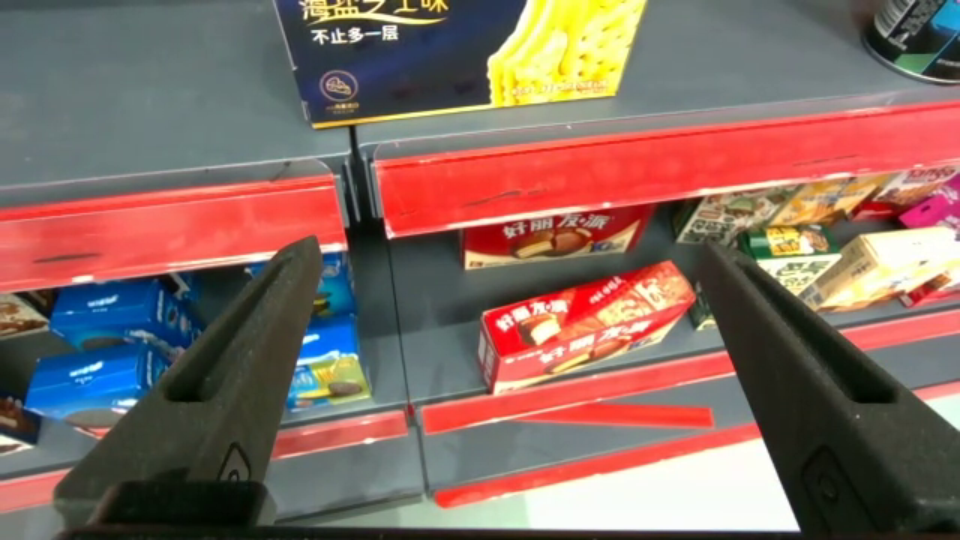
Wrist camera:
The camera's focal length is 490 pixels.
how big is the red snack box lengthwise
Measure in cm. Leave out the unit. 24.7
